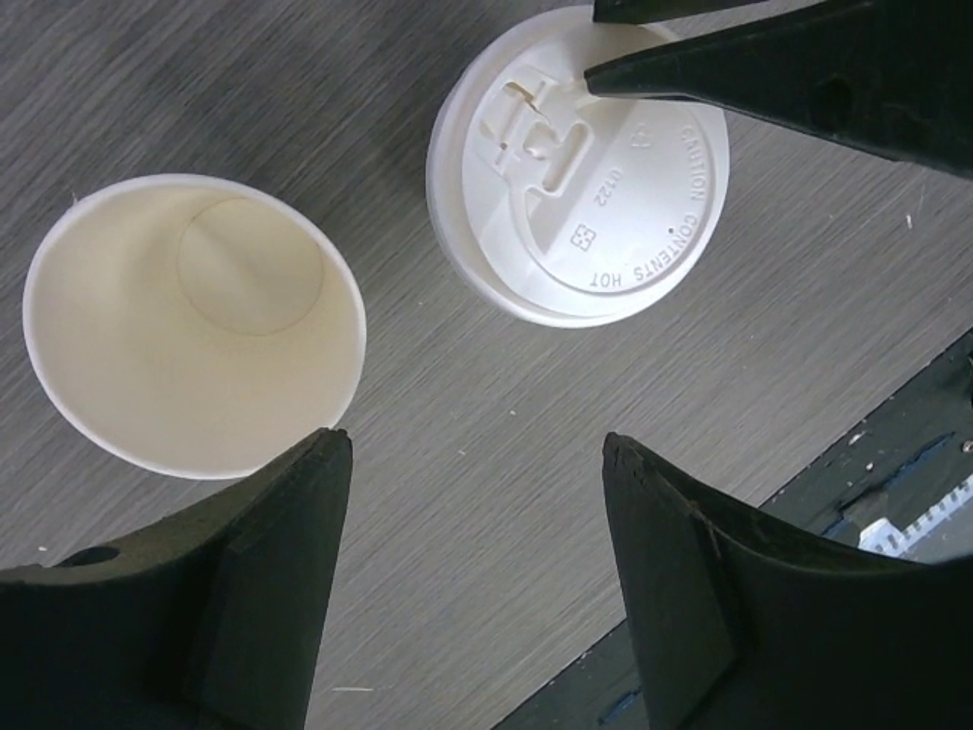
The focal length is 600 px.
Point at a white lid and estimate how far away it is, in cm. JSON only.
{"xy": [575, 204], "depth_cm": 16.3}
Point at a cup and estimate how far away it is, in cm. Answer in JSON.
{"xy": [193, 315], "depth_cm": 25.5}
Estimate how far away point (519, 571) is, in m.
0.36
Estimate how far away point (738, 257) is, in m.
0.32
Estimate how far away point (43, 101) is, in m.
0.23
